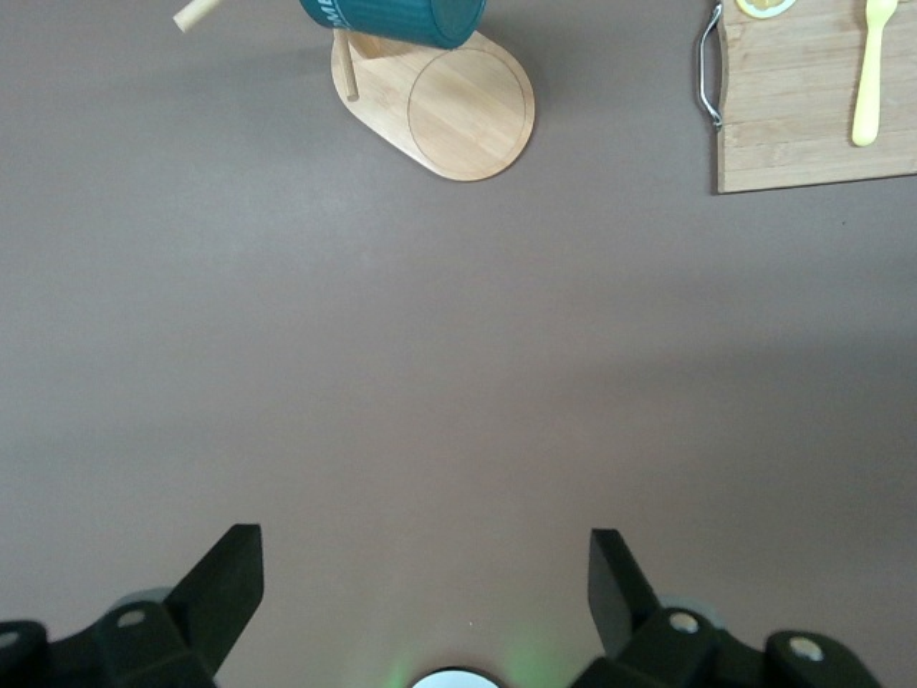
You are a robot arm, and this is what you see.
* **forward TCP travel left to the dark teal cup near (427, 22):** 17.1 cm
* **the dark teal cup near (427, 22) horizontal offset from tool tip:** 1.0 cm left
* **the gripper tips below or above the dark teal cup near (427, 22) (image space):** Below
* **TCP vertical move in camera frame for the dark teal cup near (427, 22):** Up
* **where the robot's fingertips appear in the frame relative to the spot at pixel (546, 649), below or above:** Above
